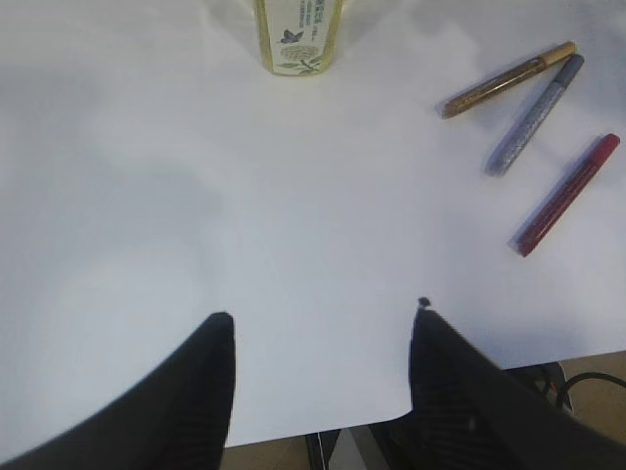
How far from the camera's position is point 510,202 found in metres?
0.411

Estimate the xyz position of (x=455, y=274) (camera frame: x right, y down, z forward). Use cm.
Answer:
(11.8, 4.6, 40.2)

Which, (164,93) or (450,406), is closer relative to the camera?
(450,406)

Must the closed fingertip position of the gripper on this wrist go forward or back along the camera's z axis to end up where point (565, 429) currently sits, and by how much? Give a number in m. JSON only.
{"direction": "back", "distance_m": 0.050}

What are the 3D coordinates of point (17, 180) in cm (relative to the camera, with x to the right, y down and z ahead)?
(-23.8, -3.1, 39.0)

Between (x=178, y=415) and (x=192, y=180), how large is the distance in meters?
0.335

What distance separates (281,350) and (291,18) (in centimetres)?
24.7

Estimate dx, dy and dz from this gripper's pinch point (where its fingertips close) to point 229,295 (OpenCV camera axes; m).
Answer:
(-0.071, 0.030, 0.269)

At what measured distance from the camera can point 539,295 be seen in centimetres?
40.5

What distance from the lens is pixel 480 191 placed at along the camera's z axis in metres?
0.411

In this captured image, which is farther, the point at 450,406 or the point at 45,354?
the point at 45,354

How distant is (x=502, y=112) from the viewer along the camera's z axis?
0.418 metres

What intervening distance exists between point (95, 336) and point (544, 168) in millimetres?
394

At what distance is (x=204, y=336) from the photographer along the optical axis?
0.103 metres

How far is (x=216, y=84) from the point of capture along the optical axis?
0.407 meters

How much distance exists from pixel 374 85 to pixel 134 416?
378 mm

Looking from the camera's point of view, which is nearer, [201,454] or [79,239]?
[201,454]

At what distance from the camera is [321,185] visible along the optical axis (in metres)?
0.403

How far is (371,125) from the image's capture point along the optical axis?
1.349 feet

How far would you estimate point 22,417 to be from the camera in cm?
37.0

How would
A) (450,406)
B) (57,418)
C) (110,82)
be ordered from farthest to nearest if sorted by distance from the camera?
(110,82), (57,418), (450,406)

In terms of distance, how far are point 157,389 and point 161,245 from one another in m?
0.322

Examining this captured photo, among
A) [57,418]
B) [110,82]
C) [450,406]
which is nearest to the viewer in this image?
[450,406]

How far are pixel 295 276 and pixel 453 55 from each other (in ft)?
0.771

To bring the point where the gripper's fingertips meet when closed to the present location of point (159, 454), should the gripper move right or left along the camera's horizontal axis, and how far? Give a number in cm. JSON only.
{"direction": "left", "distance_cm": 2.4}

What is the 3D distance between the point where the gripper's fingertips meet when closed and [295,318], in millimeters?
275

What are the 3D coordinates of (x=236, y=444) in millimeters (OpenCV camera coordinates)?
(-61, 175, 379)
